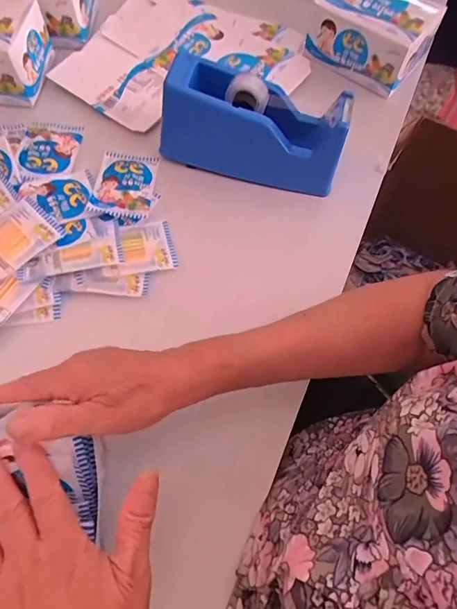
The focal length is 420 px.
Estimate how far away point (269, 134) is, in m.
0.426
